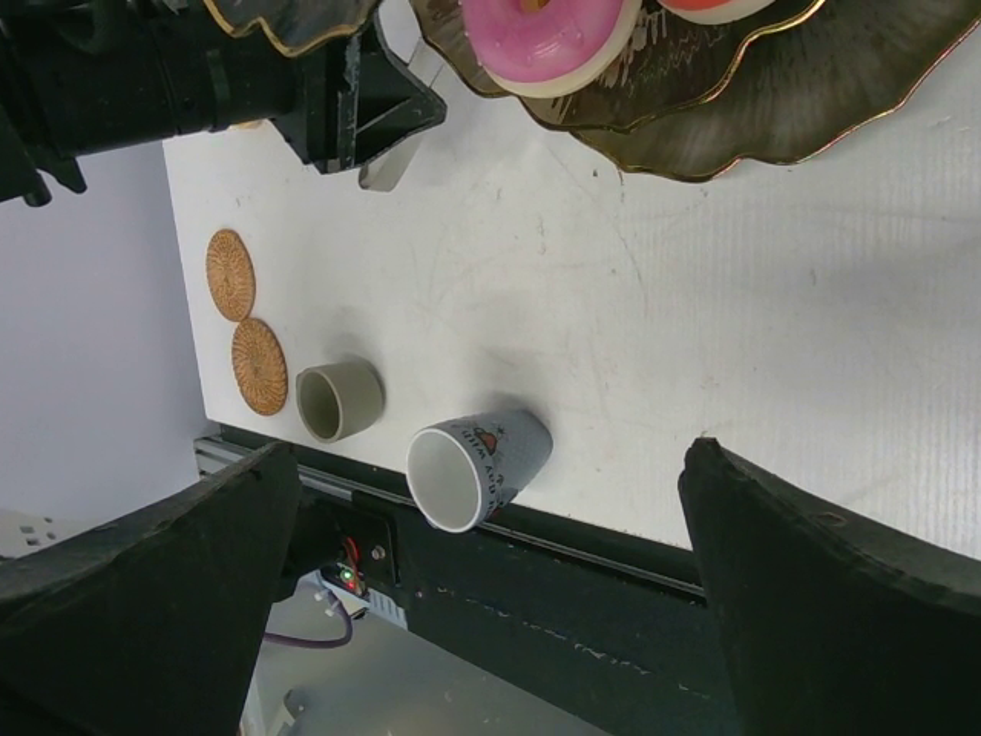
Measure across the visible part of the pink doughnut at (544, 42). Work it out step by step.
Physical span ≈ 5.3 cm
Edge pixels: (474, 49), (623, 49)
Span in the image = 623 - 474 = 149 px
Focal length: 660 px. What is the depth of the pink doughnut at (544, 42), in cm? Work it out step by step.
Depth = focal length · physical span / span in the image = 660 · 5.3 / 149 = 23.5 cm
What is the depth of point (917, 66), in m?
0.26
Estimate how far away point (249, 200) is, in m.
0.67
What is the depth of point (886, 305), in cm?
31.2
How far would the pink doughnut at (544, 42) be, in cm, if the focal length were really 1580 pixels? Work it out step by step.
Depth = focal length · physical span / span in the image = 1580 · 5.3 / 149 = 56.2 cm
